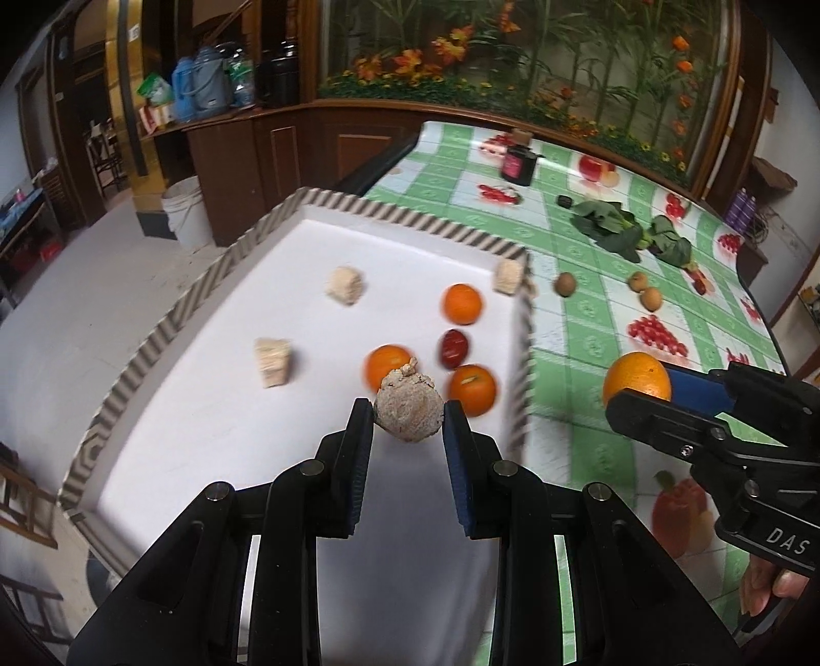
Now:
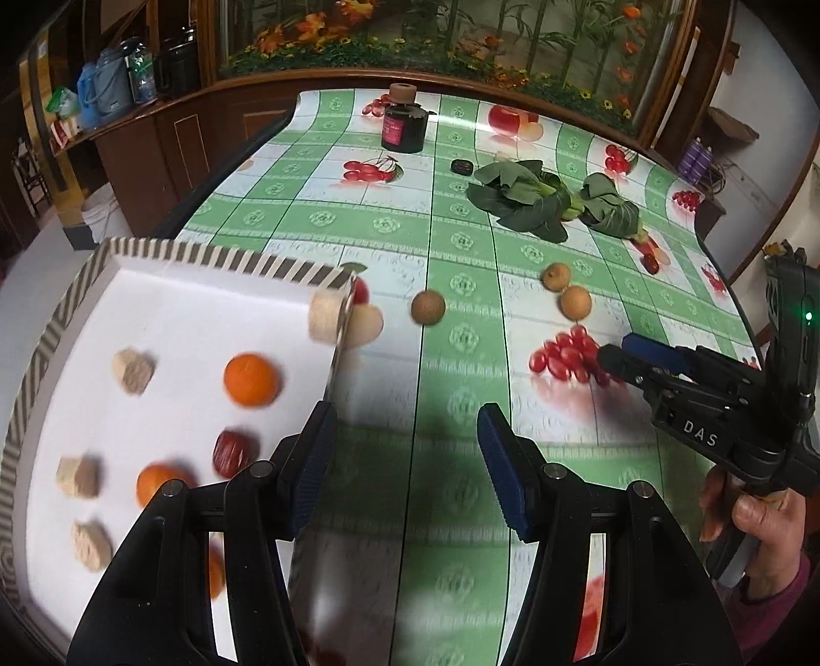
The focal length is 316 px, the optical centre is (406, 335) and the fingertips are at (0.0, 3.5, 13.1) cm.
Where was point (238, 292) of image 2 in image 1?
[429, 251]
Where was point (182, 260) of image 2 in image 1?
[374, 217]
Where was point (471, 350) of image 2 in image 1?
[593, 316]
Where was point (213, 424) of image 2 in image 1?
[429, 332]
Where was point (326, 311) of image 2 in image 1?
[516, 270]
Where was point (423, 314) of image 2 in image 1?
[564, 289]
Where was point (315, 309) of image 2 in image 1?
[506, 268]
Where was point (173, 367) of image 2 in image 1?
[381, 292]
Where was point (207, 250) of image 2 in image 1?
[402, 212]
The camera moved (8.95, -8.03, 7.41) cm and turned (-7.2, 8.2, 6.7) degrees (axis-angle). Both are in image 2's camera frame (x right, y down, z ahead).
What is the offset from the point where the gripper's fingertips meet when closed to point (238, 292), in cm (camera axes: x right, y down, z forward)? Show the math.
In image 1: (429, 251)
Lens distortion: too large to triangulate
Estimated depth ≈ 19.5 cm
Right of the camera ≈ -11.6 cm
Down from the camera ≈ -3.0 cm
Offset = (right, down, depth) - fingertips = (-11.6, -3.0, 19.5) - (0.0, 3.5, 13.1) = (-11.6, -6.5, 6.4) cm
Would the fingertips close on that exact spot? no
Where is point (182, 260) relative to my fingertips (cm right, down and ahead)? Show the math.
In image 1: (374, 217)
Lens distortion: too large to triangulate
Estimated depth ≈ 17.9 cm
Right of the camera ≈ -16.0 cm
Down from the camera ≈ -5.3 cm
Offset = (right, down, depth) - fingertips = (-16.0, -5.3, 17.9) - (0.0, 3.5, 13.1) = (-16.0, -8.8, 4.8) cm
Would the fingertips close on that exact spot? no
